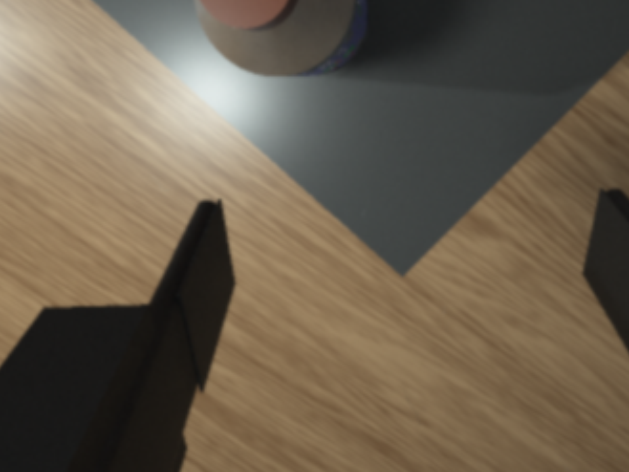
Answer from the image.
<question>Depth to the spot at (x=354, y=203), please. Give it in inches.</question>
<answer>Approximately 11.9 inches.</answer>
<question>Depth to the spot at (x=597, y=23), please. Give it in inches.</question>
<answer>Approximately 10.0 inches.</answer>
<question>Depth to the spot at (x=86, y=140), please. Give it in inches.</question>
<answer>Approximately 12.4 inches.</answer>
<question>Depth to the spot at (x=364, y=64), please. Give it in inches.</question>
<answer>Approximately 11.0 inches.</answer>
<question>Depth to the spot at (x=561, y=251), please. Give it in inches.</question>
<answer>Approximately 11.5 inches.</answer>
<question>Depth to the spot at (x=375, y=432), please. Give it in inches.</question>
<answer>Approximately 13.5 inches.</answer>
